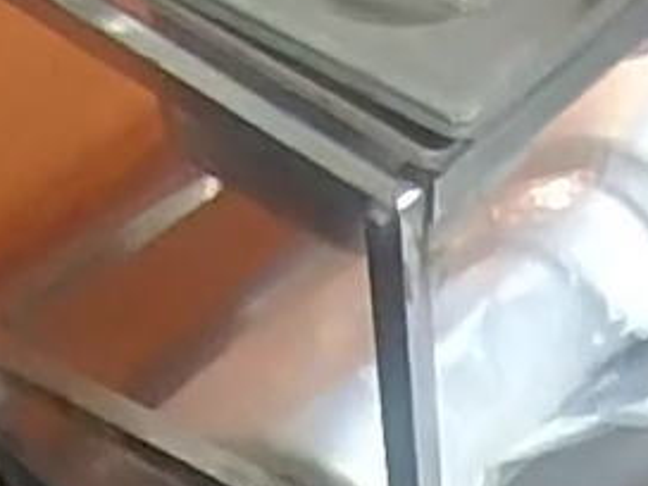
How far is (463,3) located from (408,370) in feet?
0.44

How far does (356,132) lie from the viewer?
52.5cm

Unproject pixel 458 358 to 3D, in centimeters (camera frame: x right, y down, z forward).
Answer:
(5.7, 4.9, 67.6)

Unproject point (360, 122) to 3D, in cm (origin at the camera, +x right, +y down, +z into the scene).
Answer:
(1.2, -3.9, 52.3)

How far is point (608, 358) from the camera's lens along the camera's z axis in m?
0.71

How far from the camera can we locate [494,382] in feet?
2.25

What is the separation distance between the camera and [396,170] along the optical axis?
20.36 inches

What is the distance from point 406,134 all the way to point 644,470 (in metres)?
0.27

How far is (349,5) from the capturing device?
0.58 metres

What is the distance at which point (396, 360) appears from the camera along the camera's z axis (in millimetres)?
550

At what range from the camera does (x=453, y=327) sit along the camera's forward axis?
0.68 meters

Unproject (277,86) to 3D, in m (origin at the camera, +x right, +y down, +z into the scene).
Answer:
(-0.015, -0.052, 0.540)

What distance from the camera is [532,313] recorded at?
0.72m

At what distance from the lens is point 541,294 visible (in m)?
0.73

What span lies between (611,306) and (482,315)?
90 mm
